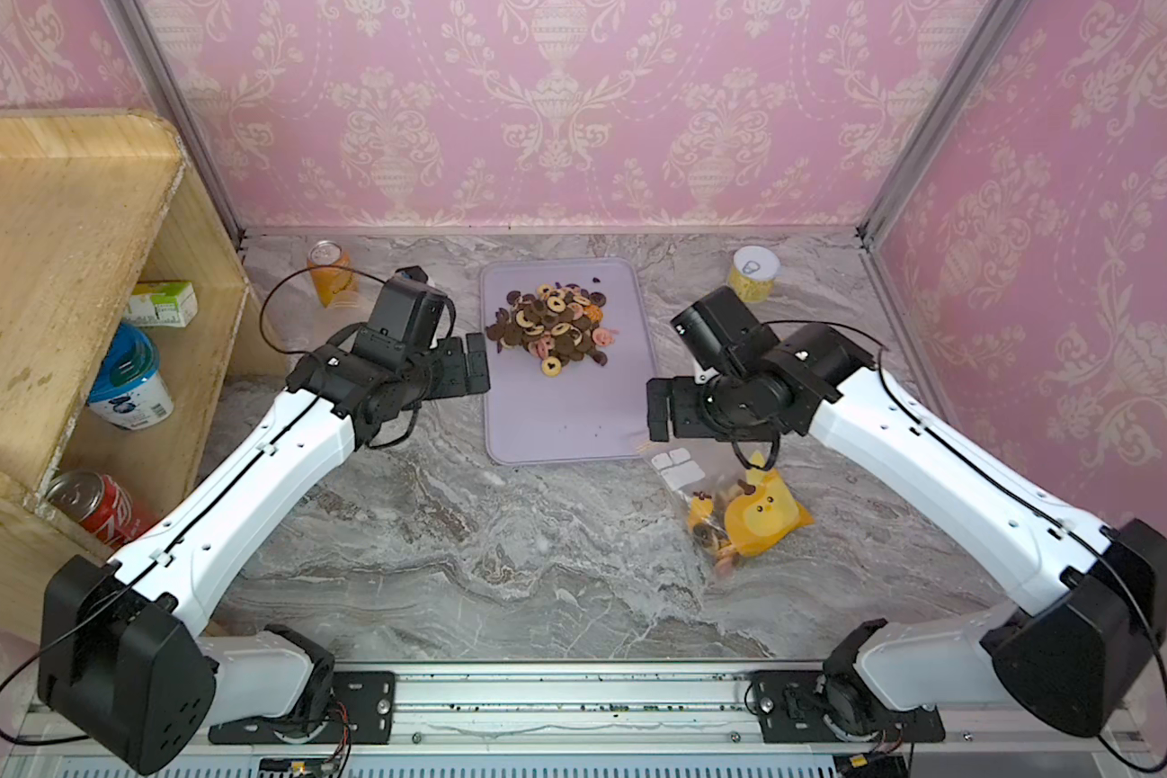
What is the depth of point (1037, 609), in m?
0.427
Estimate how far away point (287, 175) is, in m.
1.178
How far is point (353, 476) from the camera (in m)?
0.936
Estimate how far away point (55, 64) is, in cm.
80.2
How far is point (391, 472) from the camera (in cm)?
93.7
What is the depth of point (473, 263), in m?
1.189
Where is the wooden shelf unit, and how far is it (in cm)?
(80, 306), 58.3 cm
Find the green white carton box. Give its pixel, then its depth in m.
(168, 304), 0.794 m
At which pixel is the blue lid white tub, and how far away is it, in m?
(128, 393), 0.684 m
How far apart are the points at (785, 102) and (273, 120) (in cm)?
81.9
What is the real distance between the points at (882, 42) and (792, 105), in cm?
14.5
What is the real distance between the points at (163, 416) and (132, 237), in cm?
22.0
